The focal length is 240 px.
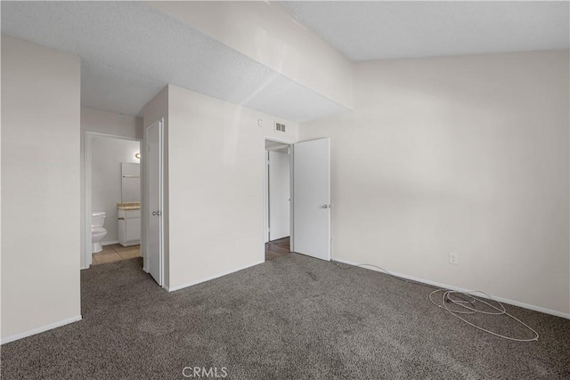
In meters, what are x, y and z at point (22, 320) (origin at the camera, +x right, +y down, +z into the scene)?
(-2.04, 1.02, 1.86)

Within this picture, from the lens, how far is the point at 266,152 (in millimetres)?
4918

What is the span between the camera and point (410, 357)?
167cm

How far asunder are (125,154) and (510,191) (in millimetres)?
6482

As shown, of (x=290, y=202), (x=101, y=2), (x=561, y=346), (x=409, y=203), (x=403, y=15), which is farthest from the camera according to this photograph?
(x=290, y=202)

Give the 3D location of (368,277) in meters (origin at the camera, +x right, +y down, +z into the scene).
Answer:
(1.09, 1.14, 3.14)

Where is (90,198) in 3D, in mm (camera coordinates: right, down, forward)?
(-2878, 132, 3547)

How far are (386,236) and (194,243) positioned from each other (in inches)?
99.0

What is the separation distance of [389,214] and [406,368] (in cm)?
200

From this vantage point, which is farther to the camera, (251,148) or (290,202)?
(290,202)

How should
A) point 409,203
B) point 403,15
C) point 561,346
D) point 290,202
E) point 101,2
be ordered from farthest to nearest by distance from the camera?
1. point 290,202
2. point 409,203
3. point 403,15
4. point 561,346
5. point 101,2

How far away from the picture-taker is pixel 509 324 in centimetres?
208

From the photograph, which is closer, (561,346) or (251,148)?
(561,346)

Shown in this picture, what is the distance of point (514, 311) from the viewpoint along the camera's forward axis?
2.30 meters

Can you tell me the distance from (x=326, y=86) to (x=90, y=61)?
243 cm

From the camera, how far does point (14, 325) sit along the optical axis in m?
1.83

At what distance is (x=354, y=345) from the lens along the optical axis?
178 cm

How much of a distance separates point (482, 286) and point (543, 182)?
3.95 feet

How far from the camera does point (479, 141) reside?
2596 millimetres

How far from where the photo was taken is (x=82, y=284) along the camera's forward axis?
9.44 ft

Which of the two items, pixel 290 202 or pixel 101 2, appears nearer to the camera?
pixel 101 2

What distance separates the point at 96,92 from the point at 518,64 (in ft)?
15.1

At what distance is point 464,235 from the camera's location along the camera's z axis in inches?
107
